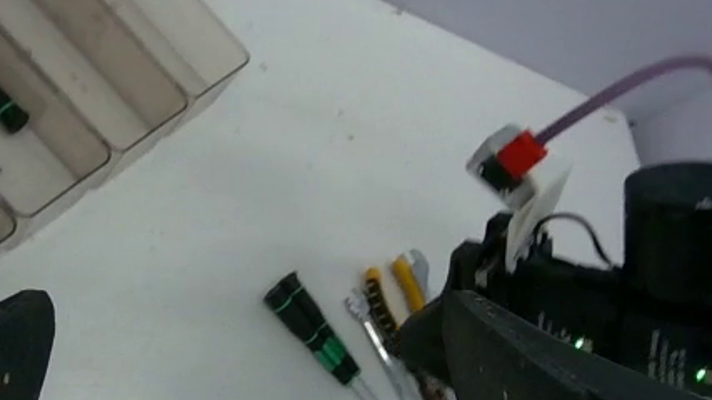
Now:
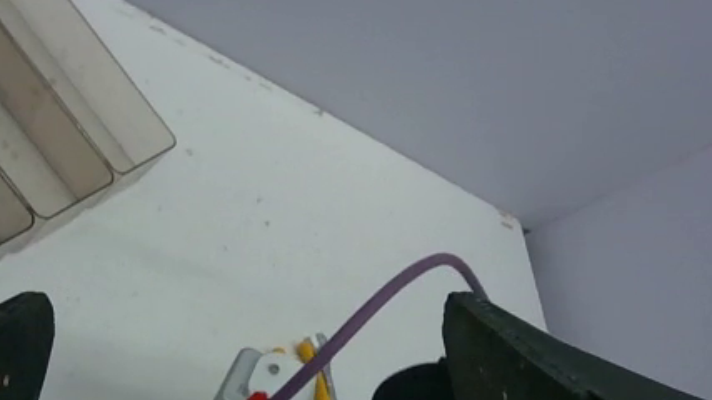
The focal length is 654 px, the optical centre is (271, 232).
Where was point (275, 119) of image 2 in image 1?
[351, 23]
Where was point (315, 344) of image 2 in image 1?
[410, 260]
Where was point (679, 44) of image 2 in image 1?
out of view
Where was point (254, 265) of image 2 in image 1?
[340, 183]
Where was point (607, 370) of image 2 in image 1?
on the gripper
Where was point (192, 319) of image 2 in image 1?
[281, 243]
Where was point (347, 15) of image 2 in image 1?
out of view
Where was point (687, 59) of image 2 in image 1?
out of view
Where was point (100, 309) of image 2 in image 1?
[187, 240]
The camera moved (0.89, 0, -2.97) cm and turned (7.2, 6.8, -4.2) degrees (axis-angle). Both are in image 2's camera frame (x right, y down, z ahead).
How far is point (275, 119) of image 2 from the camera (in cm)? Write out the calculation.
Same point in image 1: (351, 23)
Lens distortion: small
With the camera's turn undone = (351, 23) rotated by (-7.2, -6.8, 4.2) degrees = (283, 115)
Disparity in x = 283 - 275 = 8 px, too small to triangulate
Estimated depth ≈ 75.4 cm
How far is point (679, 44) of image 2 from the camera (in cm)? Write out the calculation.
Same point in image 1: out of view, so can't triangulate
Estimated depth ≈ 74.8 cm
